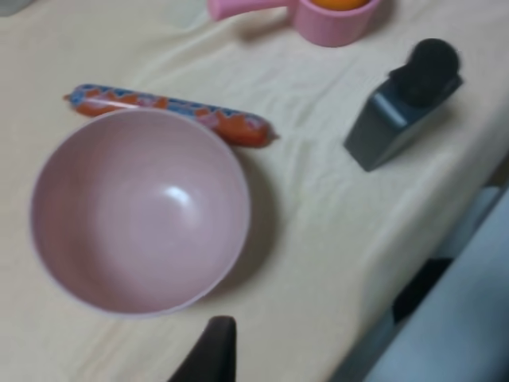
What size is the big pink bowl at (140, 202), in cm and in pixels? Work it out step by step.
Physical span ≈ 14.9 cm
Edge pixels: (31, 212), (249, 212)
Apparent span = 249 - 31 = 218 px
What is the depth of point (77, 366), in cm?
37.1
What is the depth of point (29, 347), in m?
0.377
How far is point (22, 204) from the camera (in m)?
0.409
